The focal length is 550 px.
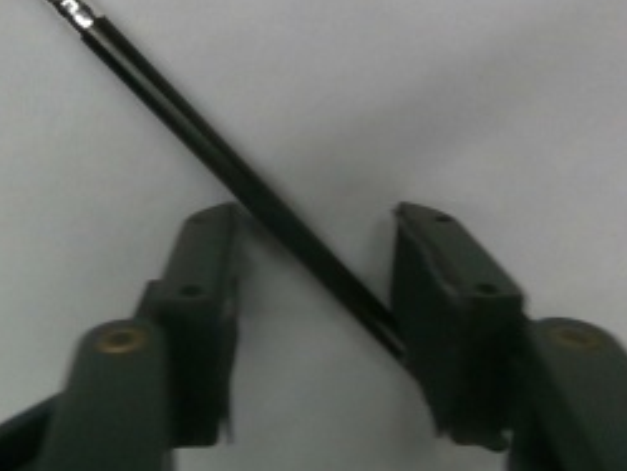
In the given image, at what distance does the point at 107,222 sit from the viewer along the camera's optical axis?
10.2 cm

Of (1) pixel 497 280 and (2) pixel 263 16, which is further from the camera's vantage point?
(2) pixel 263 16

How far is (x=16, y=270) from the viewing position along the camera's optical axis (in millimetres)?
103

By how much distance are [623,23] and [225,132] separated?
74mm

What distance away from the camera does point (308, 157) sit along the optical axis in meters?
0.102

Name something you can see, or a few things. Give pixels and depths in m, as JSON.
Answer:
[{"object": "thin black brush", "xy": [159, 104], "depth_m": 0.095}]

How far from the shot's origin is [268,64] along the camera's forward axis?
98 millimetres

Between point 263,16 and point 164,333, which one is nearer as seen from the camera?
point 164,333

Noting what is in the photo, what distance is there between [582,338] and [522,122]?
4.9cm

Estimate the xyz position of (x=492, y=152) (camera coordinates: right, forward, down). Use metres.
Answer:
(0.033, 0.105, -0.016)

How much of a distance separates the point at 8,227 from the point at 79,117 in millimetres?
26

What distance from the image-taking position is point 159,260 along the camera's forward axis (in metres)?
0.105

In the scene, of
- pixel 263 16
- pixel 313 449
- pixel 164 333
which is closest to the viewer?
pixel 164 333

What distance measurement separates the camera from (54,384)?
11.0 cm

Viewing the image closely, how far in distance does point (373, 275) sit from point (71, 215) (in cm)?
6.0

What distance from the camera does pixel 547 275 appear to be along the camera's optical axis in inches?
4.44

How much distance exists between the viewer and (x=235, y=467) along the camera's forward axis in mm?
118

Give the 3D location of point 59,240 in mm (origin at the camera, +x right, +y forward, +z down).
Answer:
(-49, 102, 1)
